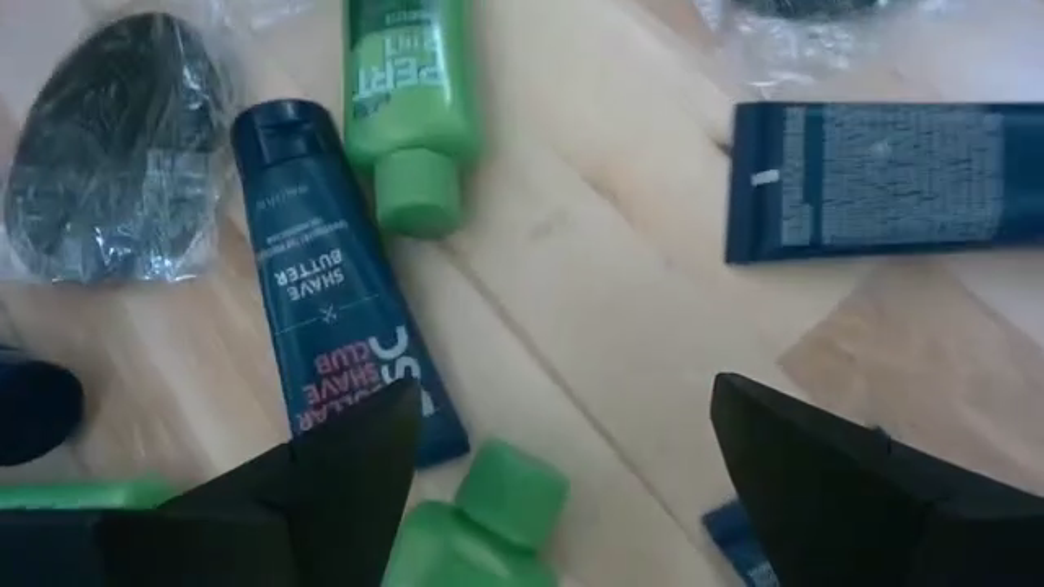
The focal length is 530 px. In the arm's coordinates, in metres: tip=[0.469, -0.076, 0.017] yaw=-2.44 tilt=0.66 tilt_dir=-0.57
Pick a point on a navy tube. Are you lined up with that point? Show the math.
Navy tube: pixel (346, 336)
Where the gripper would land if lowered vertically: (588, 401)
Gap right in the picture ≈ -0.058 m
Gap up in the picture ≈ 0.016 m
Picture right, in the arm's axes = (cos(yaw), sin(yaw)) = (cos(-2.44), sin(-2.44)) = (-0.764, -0.645)
Picture up, in the arm's axes = (-sin(yaw), cos(yaw)) = (0.645, -0.764)
Move = gap right × picture right + gap up × picture up = -0.058 × (-0.764, -0.645) + 0.016 × (0.645, -0.764) = (0.055, 0.025) m
Target = tip + move = (0.469, -0.076) + (0.055, 0.025) = (0.524, -0.051) m
Distance to move = √(0.055² + 0.025²) = 0.060 m
Lined up (within 0.02 m)? 0.060 ≥ 0.02, so no
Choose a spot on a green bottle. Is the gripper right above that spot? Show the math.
Green bottle: pixel (411, 100)
Where the gripper would land if lowered vertically: (588, 401)
Gap right in the picture ≈ -0.040 m
Gap up in the picture ≈ 0.077 m
Picture right, in the arm's axes = (cos(yaw), sin(yaw)) = (cos(-2.44), sin(-2.44)) = (-0.764, -0.645)
Picture up, in the arm's axes = (-sin(yaw), cos(yaw)) = (0.645, -0.764)
Move = gap right × picture right + gap up × picture up = -0.040 × (-0.764, -0.645) + 0.077 × (0.645, -0.764) = (0.080, -0.033) m
Target = tip + move = (0.469, -0.076) + (0.080, -0.033) = (0.549, -0.109) m
Distance to move = √(0.080² + (-0.033)²) = 0.087 m
Lined up (within 0.02 m)? 0.087 ≥ 0.02, so no
